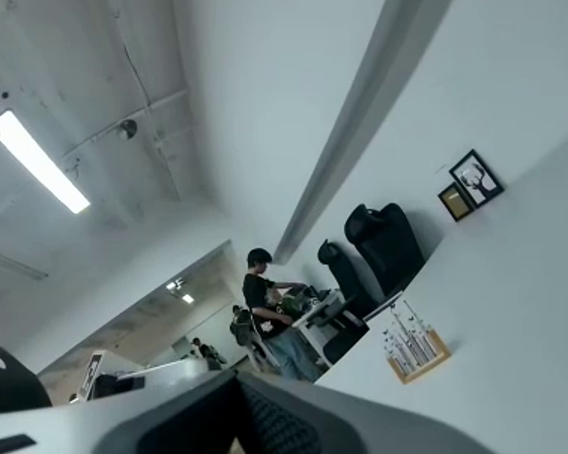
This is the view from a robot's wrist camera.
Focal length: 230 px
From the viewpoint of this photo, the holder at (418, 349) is 0.3 metres away.
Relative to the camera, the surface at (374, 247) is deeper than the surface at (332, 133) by 0.2 metres.
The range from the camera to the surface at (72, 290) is 2.1 metres.
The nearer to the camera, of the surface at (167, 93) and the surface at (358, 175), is the surface at (358, 175).
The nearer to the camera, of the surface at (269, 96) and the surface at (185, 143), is the surface at (269, 96).
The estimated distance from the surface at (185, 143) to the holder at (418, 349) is 2.8 metres.
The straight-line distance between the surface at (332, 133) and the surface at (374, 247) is 0.7 metres.
